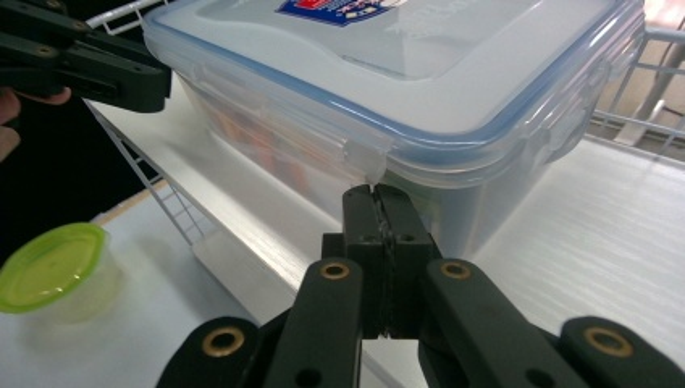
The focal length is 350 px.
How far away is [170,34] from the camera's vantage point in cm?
16.1

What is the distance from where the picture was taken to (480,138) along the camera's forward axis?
87 millimetres

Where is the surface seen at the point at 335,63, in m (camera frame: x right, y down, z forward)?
(-0.002, -0.043, 0.117)

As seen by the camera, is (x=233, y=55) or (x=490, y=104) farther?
(x=233, y=55)

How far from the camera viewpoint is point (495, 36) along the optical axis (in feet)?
0.39

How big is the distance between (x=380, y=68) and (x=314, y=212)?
74 mm

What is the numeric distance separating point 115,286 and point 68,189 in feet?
2.40

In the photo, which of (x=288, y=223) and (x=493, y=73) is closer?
(x=493, y=73)

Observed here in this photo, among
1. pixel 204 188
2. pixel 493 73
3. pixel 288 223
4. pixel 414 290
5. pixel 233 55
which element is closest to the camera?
pixel 414 290

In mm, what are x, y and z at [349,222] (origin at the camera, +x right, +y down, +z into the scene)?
(2, 7, 84)

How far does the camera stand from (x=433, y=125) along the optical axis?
0.09 m

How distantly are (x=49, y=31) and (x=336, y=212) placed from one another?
0.18m

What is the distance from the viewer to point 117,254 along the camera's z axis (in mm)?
429

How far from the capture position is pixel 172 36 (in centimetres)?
16.0

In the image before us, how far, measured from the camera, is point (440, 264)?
0.07m

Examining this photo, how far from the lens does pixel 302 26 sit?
14.4cm

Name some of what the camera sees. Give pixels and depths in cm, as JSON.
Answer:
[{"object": "box", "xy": [420, 80], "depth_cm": 10.6}, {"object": "green lid", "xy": [52, 267], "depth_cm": 35.7}]

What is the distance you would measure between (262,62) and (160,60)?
3.44 inches
